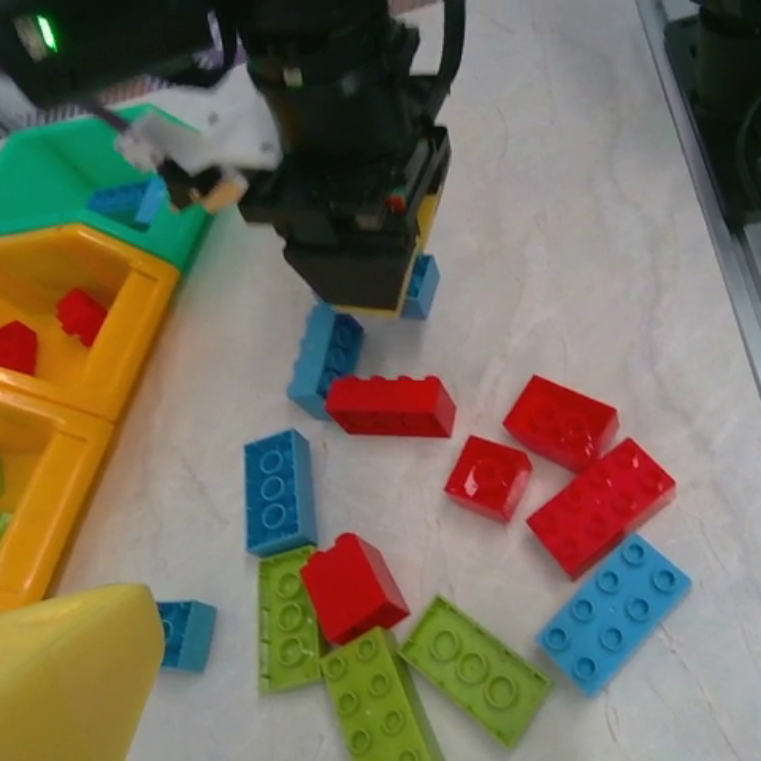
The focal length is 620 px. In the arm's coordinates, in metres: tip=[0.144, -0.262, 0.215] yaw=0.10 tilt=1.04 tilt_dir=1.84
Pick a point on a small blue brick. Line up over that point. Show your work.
Small blue brick: pixel (592, 638)
Spot straight below the gripper: (608, 715)
Gap right in the image ≈ -0.001 m
Gap up in the image ≈ 0.027 m
Image right, in the arm's axes = (cos(yaw), sin(yaw)) = (cos(0.10), sin(0.10)) = (0.995, 0.100)
Image up, in the arm's axes = (-sin(yaw), cos(yaw)) = (-0.100, 0.995)
Move = gap right × image right + gap up × image up = -0.001 × (0.995, 0.100) + 0.027 × (-0.100, 0.995) = (-0.004, 0.027) m
New position = tip + move = (0.144, -0.262) + (-0.004, 0.027) = (0.140, -0.235) m
Distance to move = √((-0.004)² + 0.027²) = 0.027 m
Already lined up (within 0.02 m)? 0.027 ≥ 0.02, so no
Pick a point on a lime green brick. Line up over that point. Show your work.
Lime green brick: pixel (447, 649)
Spot straight below the gripper: (608, 715)
Gap right in the image ≈ -0.066 m
Gap up in the image ≈ 0.029 m
Image right, in the arm's axes = (cos(yaw), sin(yaw)) = (cos(0.10), sin(0.10)) = (0.995, 0.100)
Image up, in the arm's axes = (-sin(yaw), cos(yaw)) = (-0.100, 0.995)
Move = gap right × image right + gap up × image up = -0.066 × (0.995, 0.100) + 0.029 × (-0.100, 0.995) = (-0.069, 0.022) m
New position = tip + move = (0.144, -0.262) + (-0.069, 0.022) = (0.075, -0.240) m
Distance to move = √((-0.069)² + 0.022²) = 0.072 m
Already lined up (within 0.02 m)? 0.072 ≥ 0.02, so no
